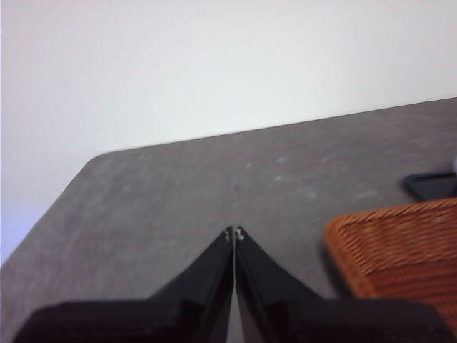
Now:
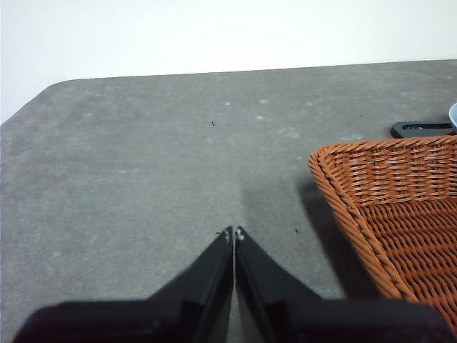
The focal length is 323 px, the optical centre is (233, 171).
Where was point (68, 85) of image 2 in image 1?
[105, 158]
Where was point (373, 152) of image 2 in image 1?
[385, 220]
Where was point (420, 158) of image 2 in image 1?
[428, 222]
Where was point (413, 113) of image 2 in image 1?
[424, 162]
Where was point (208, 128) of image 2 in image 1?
[233, 194]
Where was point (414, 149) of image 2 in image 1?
[422, 214]
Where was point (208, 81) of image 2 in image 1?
[228, 142]
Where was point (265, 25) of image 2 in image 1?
[276, 88]
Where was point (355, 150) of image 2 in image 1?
[368, 219]
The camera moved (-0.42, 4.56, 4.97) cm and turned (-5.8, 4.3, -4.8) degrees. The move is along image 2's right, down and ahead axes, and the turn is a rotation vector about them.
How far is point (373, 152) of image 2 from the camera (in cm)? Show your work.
Same point in image 1: (385, 220)
Lens distortion: small
With the camera's turn undone = (385, 220) rotated by (5.8, -4.3, 4.8) degrees = (352, 197)
Parallax in y = 197 - 152 = 45 px
Pixels from centre = 197 - 171 = 26 px
Depth = (focal length × move down - pixels from centre × move ahead) / parallax = (323 × 4.56 - 26 × 4.97) / 45 = (1472.88 - 129.22) / 45 = 1343.66 / 45 = 29.9 cm
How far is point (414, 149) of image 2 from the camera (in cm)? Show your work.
Same point in image 1: (422, 214)
Lens distortion: small
With the camera's turn undone = (422, 214) rotated by (5.8, -4.3, 4.8) degrees = (386, 194)
Parallax in y = 194 - 149 = 45 px
Pixels from centre = 194 - 171 = 23 px
Depth = (focal length × move down - pixels from centre × move ahead) / parallax = (323 × 4.56 - 23 × 4.97) / 45 = (1472.88 - 114.31) / 45 = 1358.57 / 45 = 30.2 cm
